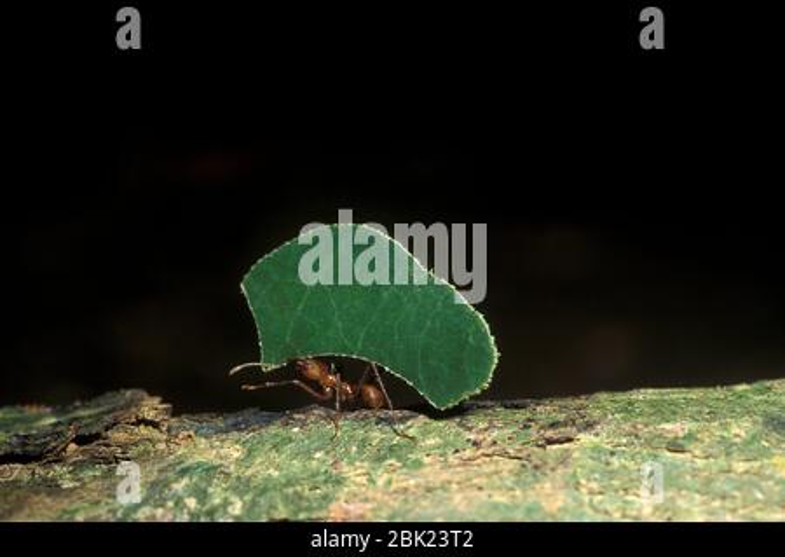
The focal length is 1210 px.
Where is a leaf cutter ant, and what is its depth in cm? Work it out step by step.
Pixel: (332, 388)
Edges: (234, 367), (391, 402)
Apparent span = sqrt((391 - 234)^2 + (402 - 367)^2) = 161 px
Actual span ≈ 1.1 cm
Depth = focal length * actual span / apparent span = 1210 * 1.1 / 161 = 8.3 cm
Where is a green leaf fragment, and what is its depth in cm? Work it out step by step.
Pixel: (370, 313)
Edges: (252, 269), (496, 360)
Apparent span = sqrt((496 - 252)^2 + (360 - 269)^2) = 260 px
Actual span ≈ 1.6 cm
Depth = focal length * actual span / apparent span = 1210 * 1.6 / 260 = 7.4 cm
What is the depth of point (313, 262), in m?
0.072
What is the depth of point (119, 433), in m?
0.073
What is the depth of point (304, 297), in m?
0.073
